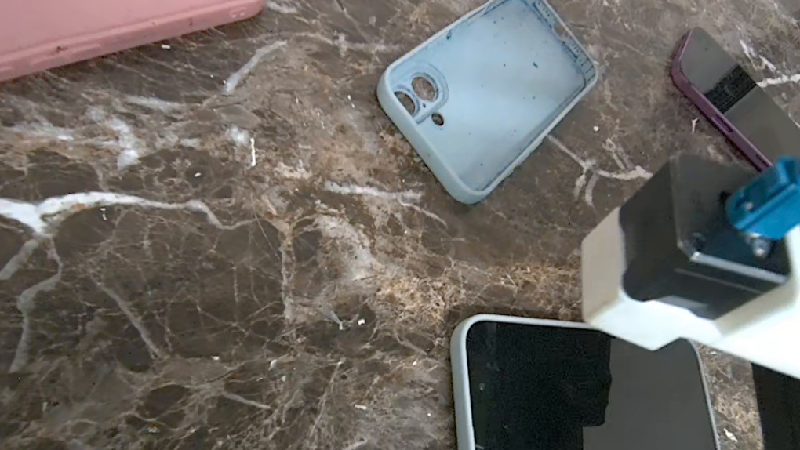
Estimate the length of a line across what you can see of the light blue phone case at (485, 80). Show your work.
Actual size: about 7.9 cm
Opposite edges: (444, 28), (537, 147)
Size in the image = sqrt((537 - 444)^2 + (147 - 28)^2) = 151 px
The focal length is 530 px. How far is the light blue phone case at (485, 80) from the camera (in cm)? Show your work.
Depth = focal length * actual size / size in the image = 530 * 7.9 / 151 = 27.7 cm
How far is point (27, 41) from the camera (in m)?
0.19
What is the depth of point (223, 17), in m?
0.23
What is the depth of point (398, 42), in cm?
27.3
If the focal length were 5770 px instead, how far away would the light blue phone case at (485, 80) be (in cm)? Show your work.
Depth = focal length * actual size / size in the image = 5770 * 7.9 / 151 = 301.9 cm
